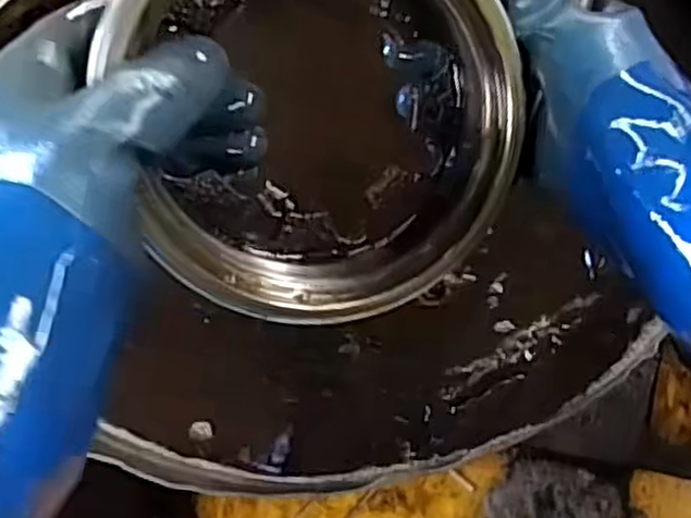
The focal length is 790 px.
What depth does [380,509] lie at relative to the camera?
0.80 m

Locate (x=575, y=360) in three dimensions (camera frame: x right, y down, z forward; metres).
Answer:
(0.139, 0.061, 0.458)

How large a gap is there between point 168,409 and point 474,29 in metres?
0.32

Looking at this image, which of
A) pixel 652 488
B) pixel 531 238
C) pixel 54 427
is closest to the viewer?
pixel 54 427

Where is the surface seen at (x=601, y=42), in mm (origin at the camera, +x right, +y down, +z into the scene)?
(101, -85, 302)

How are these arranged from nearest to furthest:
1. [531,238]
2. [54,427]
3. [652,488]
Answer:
1. [54,427]
2. [531,238]
3. [652,488]

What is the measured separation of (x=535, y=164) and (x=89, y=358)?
195mm

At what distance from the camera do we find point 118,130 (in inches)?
11.06

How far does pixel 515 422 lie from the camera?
17.85 inches

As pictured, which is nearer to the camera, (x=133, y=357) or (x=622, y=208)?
(x=622, y=208)

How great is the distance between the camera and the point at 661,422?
77.0cm

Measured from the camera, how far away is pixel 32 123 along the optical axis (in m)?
0.29

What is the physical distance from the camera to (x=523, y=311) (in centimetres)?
48.1

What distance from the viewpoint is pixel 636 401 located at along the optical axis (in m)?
0.74

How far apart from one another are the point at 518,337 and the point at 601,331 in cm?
5.1

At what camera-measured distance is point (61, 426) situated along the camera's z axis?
0.28m

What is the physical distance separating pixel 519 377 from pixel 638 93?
220mm

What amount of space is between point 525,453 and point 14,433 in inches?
23.87

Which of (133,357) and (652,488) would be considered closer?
(133,357)

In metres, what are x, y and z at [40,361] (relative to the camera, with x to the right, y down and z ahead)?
(-0.094, 0.034, 0.272)

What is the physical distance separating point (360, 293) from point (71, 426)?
4.94 inches

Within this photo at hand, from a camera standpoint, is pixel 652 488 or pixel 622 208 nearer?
pixel 622 208

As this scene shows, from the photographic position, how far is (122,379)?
50.9 cm
